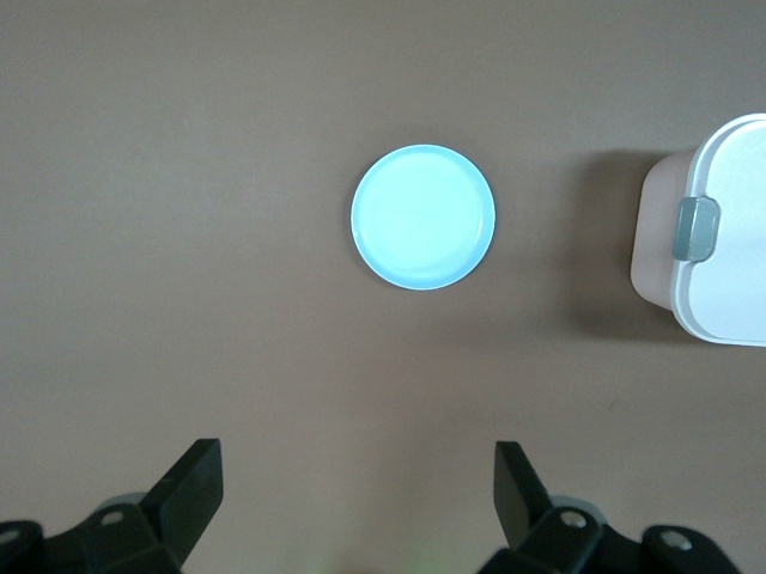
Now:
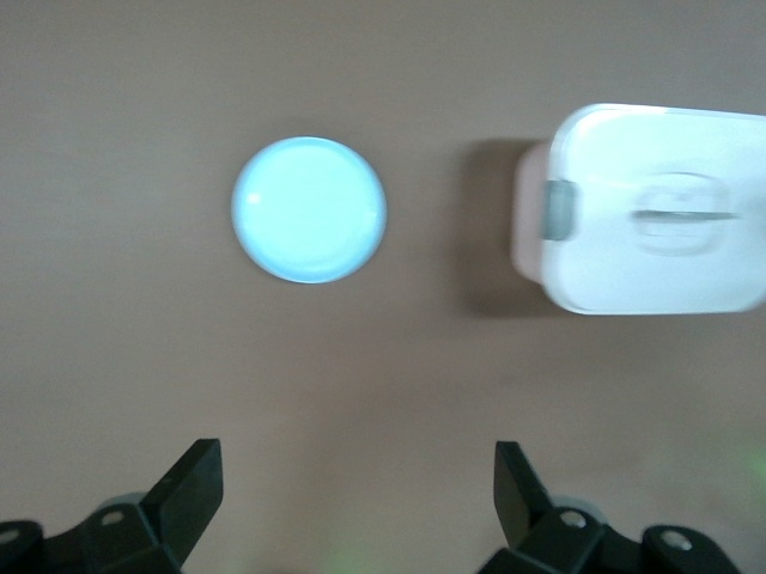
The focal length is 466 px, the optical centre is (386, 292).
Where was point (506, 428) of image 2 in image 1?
[606, 454]
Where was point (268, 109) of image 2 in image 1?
[389, 116]
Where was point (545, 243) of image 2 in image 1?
[675, 263]
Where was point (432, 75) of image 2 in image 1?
[556, 84]
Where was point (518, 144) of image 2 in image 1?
[646, 156]
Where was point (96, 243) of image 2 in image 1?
[222, 239]
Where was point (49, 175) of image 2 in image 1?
[188, 174]
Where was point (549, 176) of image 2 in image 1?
[689, 191]
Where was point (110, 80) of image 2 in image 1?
[247, 88]
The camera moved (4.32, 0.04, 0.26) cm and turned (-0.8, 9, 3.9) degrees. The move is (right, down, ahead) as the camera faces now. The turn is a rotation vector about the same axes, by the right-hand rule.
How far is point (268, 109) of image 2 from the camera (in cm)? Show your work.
Match in image 1: (389, 116)
Lens distortion: small
Without the rotation = (389, 116) rotated by (0.8, -9, -3.9) degrees = (303, 109)
Shift in x = 303 − 268 = 35 px
Pixels from centre = 303 − 386 = -83 px
Depth = (focal length × move right − pixels from centre × move ahead) ÷ shift = (466 × 4.32 − (-83) × 0.26) ÷ 35 = (2013.12 − (-21.58)) ÷ 35 = 2034.7 ÷ 35 = 58.1 cm
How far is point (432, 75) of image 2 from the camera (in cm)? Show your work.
Match in image 1: (556, 84)
Lens distortion: small
Without the rotation = (556, 84) rotated by (0.8, -9, -3.9) degrees = (464, 77)
Shift in x = 464 − 432 = 32 px
Pixels from centre = 464 − 386 = 78 px
Depth = (focal length × move right − pixels from centre × move ahead) ÷ shift = (466 × 4.32 − 78 × 0.26) ÷ 32 = (2013.12 − 20.28) ÷ 32 = 1992.84 ÷ 32 = 62.3 cm
